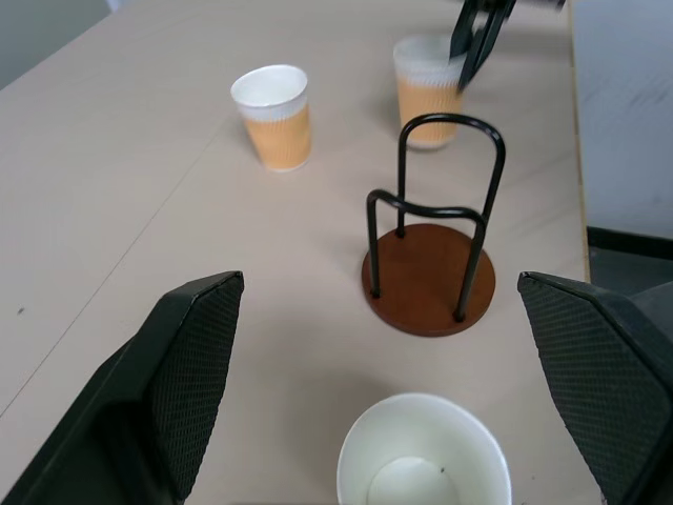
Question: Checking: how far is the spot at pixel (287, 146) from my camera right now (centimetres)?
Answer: Estimated at 41.5 cm.

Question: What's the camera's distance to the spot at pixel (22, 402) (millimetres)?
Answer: Roughly 314 mm from the viewpoint.

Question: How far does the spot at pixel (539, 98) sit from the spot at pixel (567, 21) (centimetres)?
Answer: Just about 17.2 cm.

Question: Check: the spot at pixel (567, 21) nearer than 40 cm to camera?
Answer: No.

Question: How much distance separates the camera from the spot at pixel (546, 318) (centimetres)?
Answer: About 9.2 cm from the camera.

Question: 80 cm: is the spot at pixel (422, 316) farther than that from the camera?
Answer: No.

